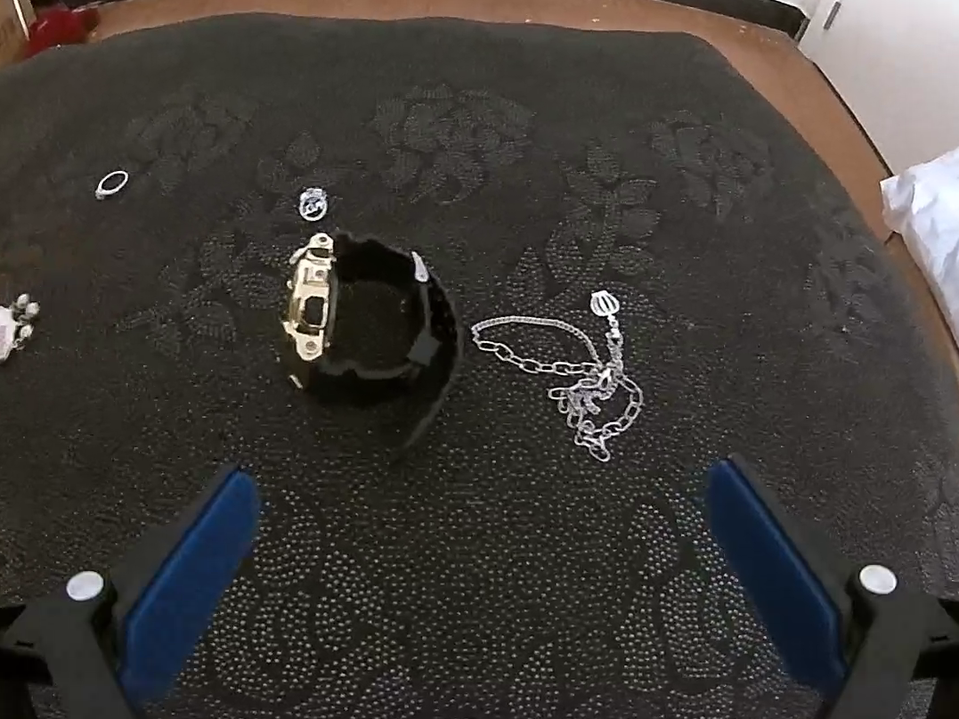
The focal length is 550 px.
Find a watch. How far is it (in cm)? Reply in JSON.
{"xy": [370, 323], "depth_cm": 22.2}
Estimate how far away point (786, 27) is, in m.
1.393
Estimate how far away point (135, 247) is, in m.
0.229
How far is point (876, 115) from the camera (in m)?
1.118
